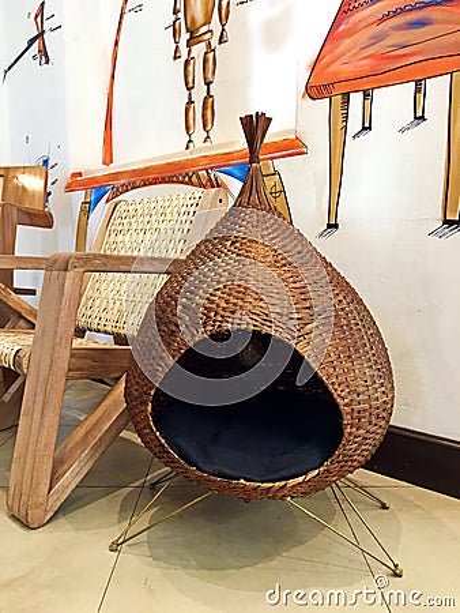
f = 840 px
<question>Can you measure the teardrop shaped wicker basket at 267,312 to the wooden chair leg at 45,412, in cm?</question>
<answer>Around 51.8 centimeters.</answer>
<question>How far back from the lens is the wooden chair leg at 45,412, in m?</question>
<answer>Close to 1.696 meters.</answer>
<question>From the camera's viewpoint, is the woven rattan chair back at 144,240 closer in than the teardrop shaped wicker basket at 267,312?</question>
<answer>No.</answer>
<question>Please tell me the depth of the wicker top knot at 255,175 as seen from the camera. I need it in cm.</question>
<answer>The depth is 167.4 centimeters.</answer>
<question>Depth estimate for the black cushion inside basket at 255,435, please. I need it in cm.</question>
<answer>170.3 centimeters, roughly.</answer>
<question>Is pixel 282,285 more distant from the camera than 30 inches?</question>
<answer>Yes.</answer>
